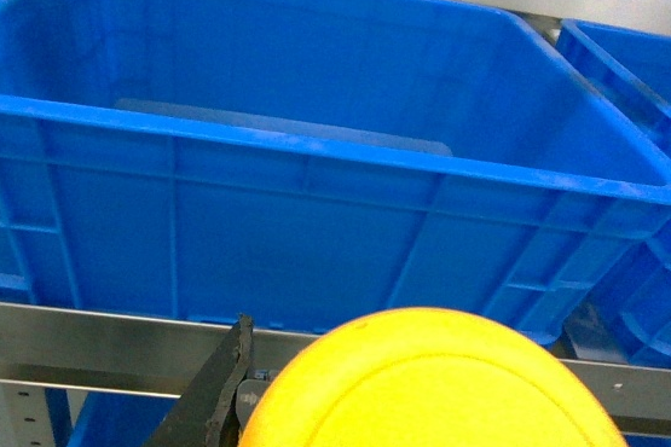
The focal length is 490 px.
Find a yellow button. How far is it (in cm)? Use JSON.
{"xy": [429, 424], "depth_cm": 6.7}
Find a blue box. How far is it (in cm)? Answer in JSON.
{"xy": [261, 140], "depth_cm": 22.6}
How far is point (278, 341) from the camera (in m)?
0.324
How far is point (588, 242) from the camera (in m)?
0.277
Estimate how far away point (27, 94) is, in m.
0.352
